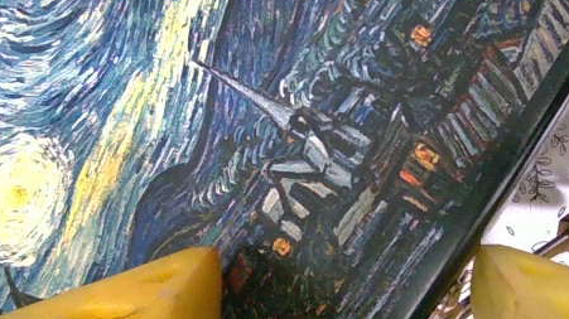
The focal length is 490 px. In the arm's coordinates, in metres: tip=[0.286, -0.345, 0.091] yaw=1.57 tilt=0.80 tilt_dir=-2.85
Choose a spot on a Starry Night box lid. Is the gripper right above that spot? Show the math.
Starry Night box lid: at (279, 28)
Going straight down, the gripper lands at: (348, 272)
Error right in the image ≈ -0.011 m
Error up in the image ≈ 0.049 m
Image right, in the arm's axes = (cos(yaw), sin(yaw)) = (cos(1.57), sin(1.57)) = (0.001, 1.000)
Image up, in the arm's axes = (-sin(yaw), cos(yaw)) = (-1.000, 0.001)
Move = error right * image right + error up * image up = -0.011 * (0.001, 1.000) + 0.049 * (-1.000, 0.001) = (-0.049, -0.011) m
Target = tip + move = (0.286, -0.345) + (-0.049, -0.011) = (0.237, -0.356) m
Length of the move = sqrt((-0.049)^2 + (-0.011)^2) = 0.050 m
Lined up (within 0.02 m)? 0.050 >= 0.02, so no
